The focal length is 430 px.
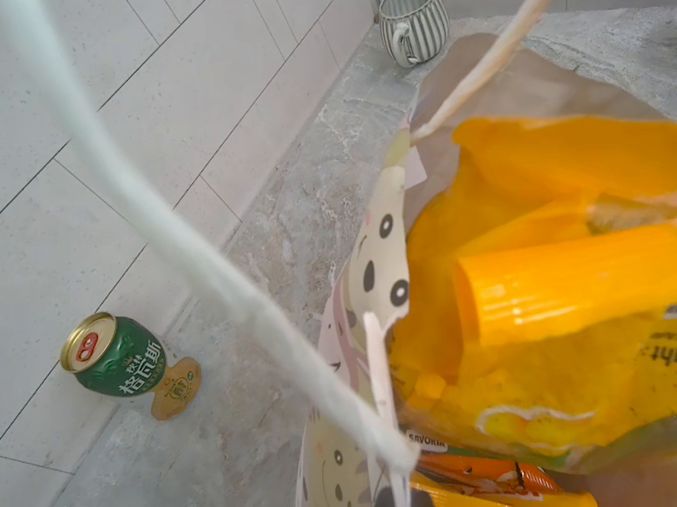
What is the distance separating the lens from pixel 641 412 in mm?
115

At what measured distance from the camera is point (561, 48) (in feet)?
1.772

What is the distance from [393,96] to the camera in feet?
2.048

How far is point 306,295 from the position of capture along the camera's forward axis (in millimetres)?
483

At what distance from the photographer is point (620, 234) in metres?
0.087

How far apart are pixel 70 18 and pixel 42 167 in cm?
13.2

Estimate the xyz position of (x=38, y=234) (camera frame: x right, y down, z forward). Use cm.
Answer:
(-27.9, -1.6, 44.7)

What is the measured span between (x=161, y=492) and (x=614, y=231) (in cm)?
46.0

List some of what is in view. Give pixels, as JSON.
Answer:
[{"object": "white cord handle", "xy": [138, 203]}]

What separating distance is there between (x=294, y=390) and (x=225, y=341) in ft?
0.367

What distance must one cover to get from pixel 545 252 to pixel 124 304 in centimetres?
52.0

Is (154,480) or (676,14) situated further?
(676,14)

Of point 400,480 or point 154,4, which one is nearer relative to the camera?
point 400,480

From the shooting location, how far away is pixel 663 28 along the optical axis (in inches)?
19.20

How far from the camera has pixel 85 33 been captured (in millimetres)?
449

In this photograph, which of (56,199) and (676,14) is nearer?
(56,199)

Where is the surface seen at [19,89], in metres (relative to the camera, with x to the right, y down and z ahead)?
(-0.274, -0.134, 0.419)

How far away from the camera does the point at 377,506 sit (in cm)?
8.4
